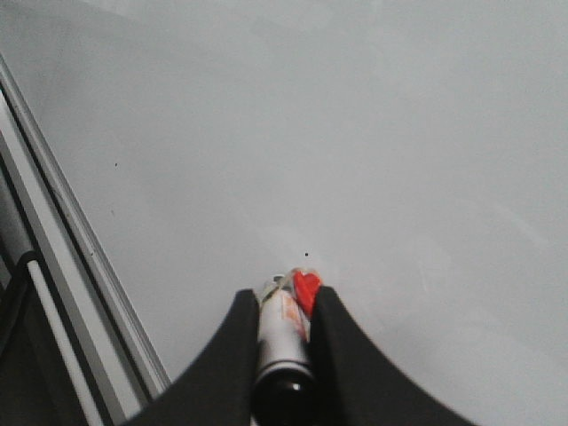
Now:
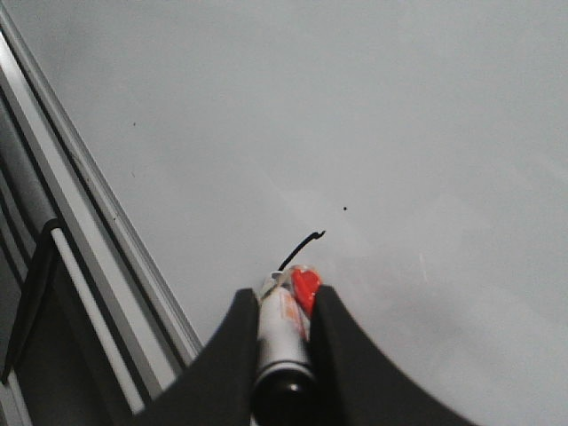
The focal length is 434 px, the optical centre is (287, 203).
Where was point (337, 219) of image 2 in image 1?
[299, 264]
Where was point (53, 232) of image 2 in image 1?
[29, 264]
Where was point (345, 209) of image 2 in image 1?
[306, 255]
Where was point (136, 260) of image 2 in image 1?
[110, 295]
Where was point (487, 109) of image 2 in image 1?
[424, 176]
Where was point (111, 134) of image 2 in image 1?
[93, 173]
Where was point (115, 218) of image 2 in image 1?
[92, 254]
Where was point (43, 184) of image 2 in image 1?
[22, 216]
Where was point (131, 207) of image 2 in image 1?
[109, 243]
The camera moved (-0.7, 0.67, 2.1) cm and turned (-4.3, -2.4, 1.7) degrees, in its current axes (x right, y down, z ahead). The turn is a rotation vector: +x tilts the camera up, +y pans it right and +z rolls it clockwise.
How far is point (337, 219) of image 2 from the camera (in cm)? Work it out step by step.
Same point in image 1: (299, 264)
Lens distortion: small
Corrected for the turn = (299, 264) rotated by (4.3, 2.4, -1.7) degrees = (318, 231)
Shift in x = 318 − 337 = -19 px
Pixels from centre = 318 − 287 = 31 px
Depth = (focal length × move right − pixels from centre × move ahead) / shift = (434 × (-0.7) − 31 × 2.1) / (-19) = (-303.8 − 65.1) / (-19) = -368.9 / (-19) = 19.4 cm
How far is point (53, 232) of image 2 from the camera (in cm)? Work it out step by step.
Same point in image 1: (29, 264)
Lens distortion: small
Corrected for the turn = (29, 264) rotated by (4.3, 2.4, -1.7) degrees = (56, 237)
Shift in y = 237 − 232 = 5 px, too small to triangulate
Depth by eye ≈ 42.6 cm
